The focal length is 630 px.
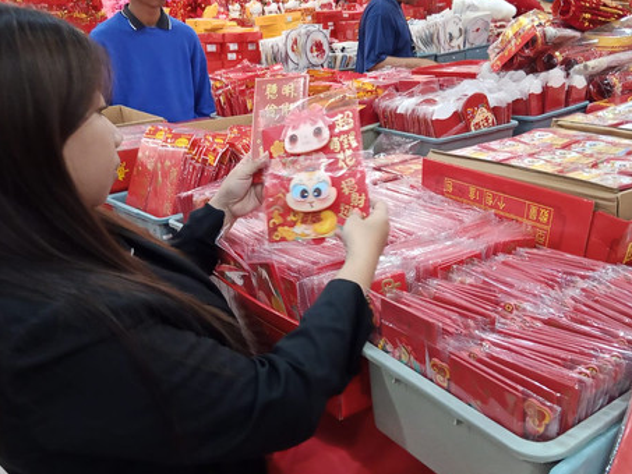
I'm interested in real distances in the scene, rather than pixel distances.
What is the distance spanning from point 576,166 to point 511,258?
399 millimetres

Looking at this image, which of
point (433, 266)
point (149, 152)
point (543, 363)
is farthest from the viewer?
point (149, 152)

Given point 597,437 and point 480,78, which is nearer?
point 597,437

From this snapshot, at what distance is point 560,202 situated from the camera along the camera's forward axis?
4.49 ft

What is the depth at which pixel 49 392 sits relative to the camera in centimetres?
74

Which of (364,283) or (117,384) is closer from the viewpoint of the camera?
(117,384)

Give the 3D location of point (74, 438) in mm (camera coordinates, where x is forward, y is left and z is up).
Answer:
(767, 287, -240)

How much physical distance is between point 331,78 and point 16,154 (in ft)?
8.35

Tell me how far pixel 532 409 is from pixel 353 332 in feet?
0.86

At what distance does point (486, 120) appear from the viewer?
2.38 metres

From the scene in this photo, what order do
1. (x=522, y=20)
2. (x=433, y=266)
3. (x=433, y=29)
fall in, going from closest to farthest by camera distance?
(x=433, y=266), (x=522, y=20), (x=433, y=29)

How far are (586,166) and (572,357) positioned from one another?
752 millimetres

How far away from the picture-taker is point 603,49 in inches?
111

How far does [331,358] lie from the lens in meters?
0.88

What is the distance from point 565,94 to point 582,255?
1.48m

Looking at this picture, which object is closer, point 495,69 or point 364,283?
point 364,283

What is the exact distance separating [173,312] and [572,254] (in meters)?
0.93

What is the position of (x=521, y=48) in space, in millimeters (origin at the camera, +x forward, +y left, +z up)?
(2721, -902, 831)

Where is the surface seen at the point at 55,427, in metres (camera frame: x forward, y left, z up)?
(0.76, 0.31, -0.22)

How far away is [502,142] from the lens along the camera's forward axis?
1.80 m

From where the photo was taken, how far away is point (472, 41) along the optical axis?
5589 mm

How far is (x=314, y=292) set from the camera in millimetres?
1187

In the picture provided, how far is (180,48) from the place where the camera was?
10.4 ft
